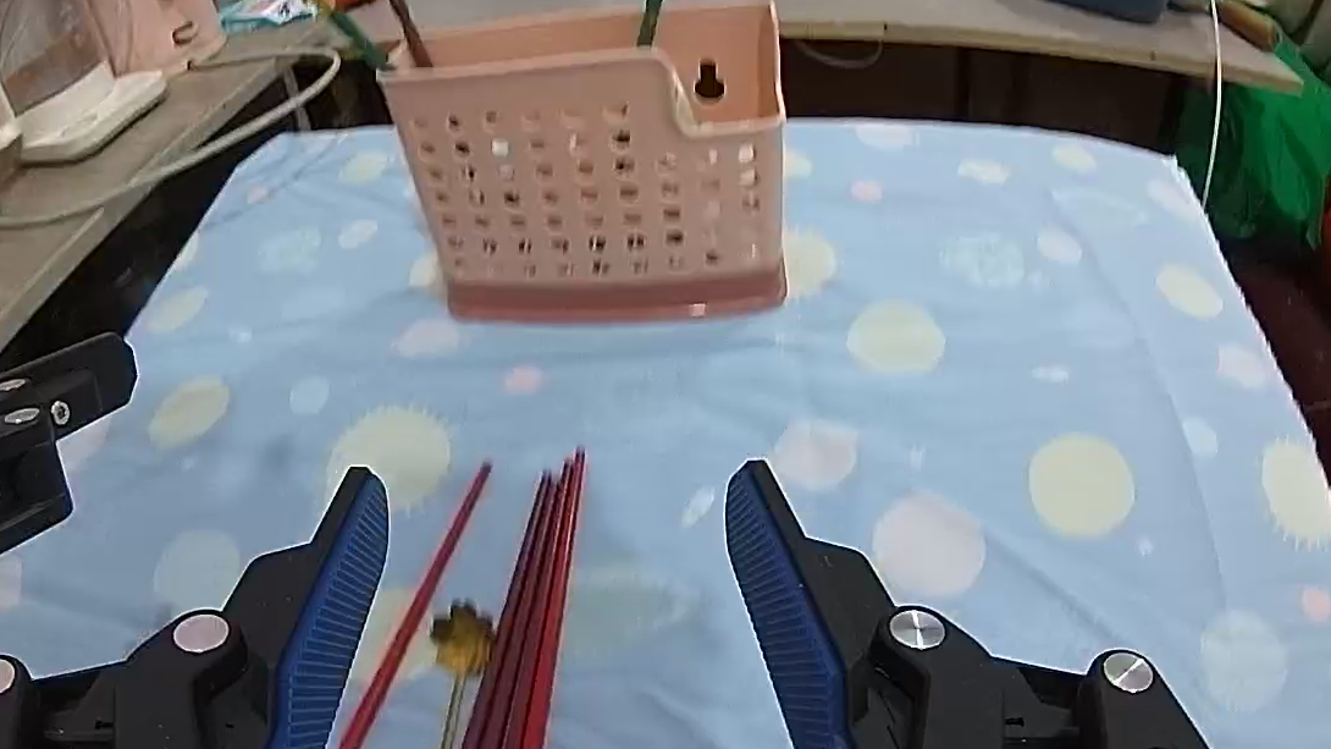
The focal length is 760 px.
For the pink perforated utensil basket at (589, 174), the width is 180 millimeters.
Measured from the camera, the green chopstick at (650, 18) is 351 millimeters away.
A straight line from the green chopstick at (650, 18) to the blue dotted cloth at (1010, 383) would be 248 millimeters long.
